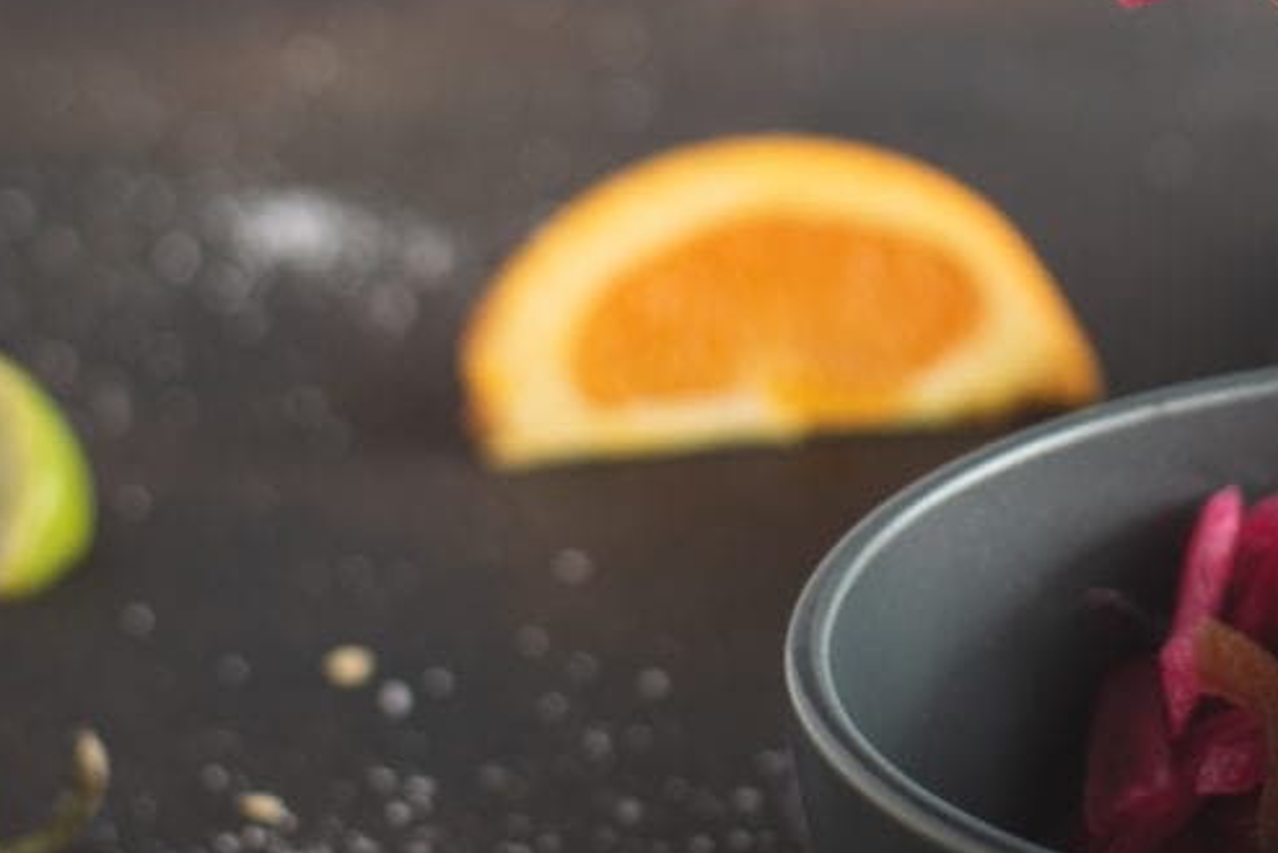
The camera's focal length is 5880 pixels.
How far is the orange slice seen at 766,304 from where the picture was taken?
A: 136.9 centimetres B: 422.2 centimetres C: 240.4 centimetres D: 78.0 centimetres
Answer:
D
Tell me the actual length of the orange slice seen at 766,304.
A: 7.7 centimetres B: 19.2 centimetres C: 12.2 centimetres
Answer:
A
